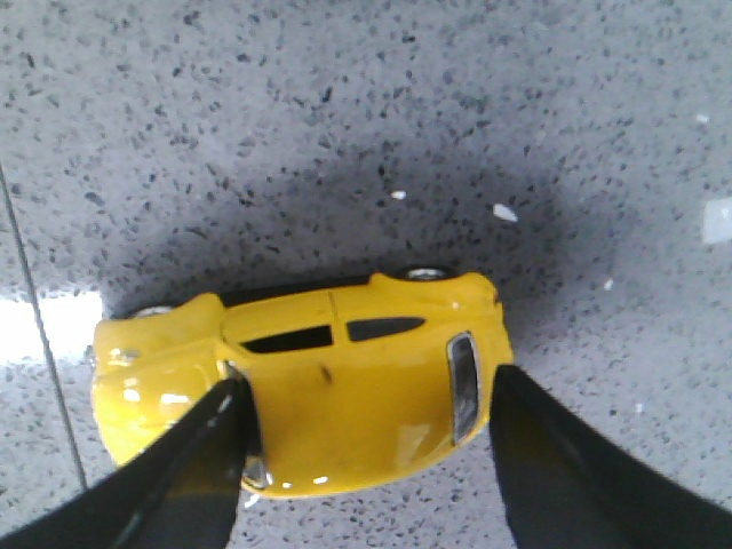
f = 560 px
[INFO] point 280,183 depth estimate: 14.4 centimetres
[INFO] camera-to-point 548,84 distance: 15.0 centimetres
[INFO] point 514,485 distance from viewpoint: 10.1 centimetres
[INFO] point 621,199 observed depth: 16.1 centimetres
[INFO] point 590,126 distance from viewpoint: 15.5 centimetres
